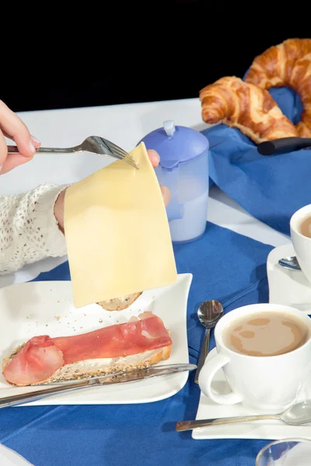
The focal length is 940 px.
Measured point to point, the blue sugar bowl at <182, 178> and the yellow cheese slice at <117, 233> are nineteen centimetres apart.
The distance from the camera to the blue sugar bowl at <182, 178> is ninety-six centimetres.
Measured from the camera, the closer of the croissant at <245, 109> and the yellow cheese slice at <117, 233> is the yellow cheese slice.
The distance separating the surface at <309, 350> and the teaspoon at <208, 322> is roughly fifteen centimetres.
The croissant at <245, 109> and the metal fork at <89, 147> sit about thirty-two centimetres from each other.
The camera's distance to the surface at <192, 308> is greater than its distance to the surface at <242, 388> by sixteen centimetres.
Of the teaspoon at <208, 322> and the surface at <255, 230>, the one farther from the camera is the surface at <255, 230>.
